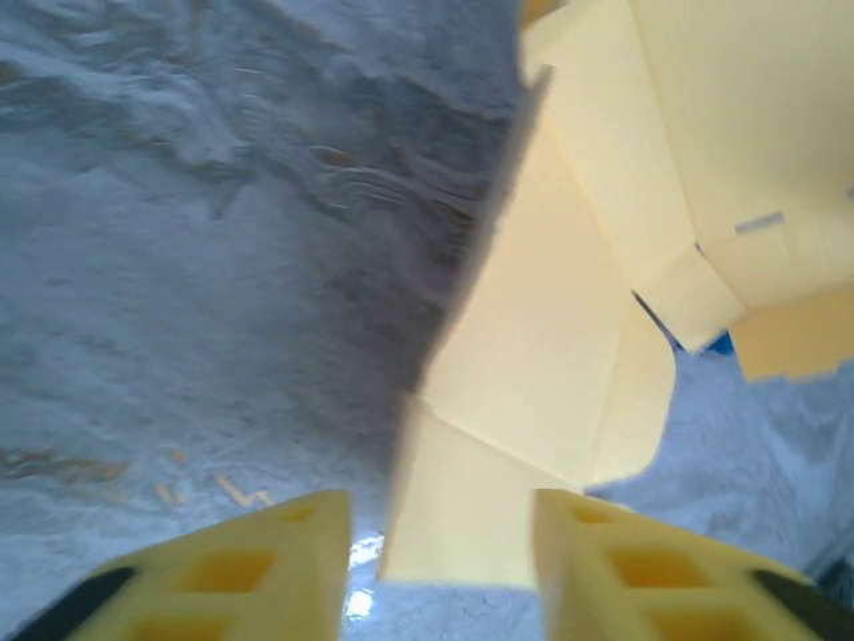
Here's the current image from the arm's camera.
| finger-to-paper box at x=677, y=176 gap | 7.4 inches |
